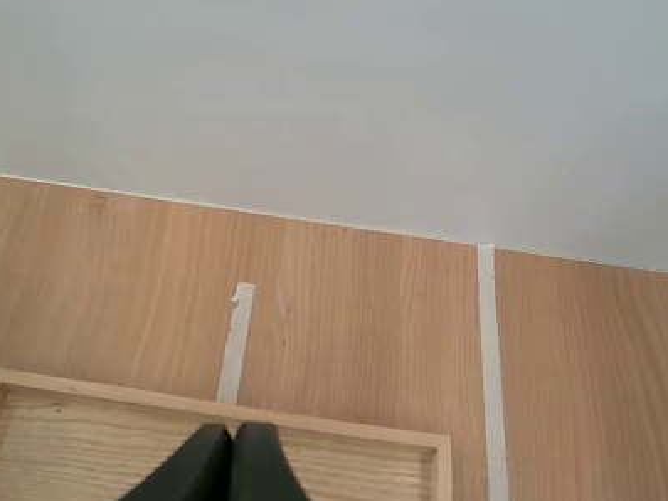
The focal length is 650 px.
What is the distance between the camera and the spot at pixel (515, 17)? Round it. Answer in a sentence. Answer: The spot at pixel (515, 17) has a depth from the camera of 13in.
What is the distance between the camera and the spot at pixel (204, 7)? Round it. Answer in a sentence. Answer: The spot at pixel (204, 7) has a depth from the camera of 13in.
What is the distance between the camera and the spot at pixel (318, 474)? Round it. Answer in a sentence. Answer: The spot at pixel (318, 474) has a depth from the camera of 14in.
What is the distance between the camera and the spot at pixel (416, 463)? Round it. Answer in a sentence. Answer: The spot at pixel (416, 463) has a depth from the camera of 15in.
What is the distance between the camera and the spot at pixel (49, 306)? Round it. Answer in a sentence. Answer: The spot at pixel (49, 306) has a depth from the camera of 16in.
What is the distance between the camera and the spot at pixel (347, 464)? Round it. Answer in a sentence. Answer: The spot at pixel (347, 464) has a depth from the camera of 14in.
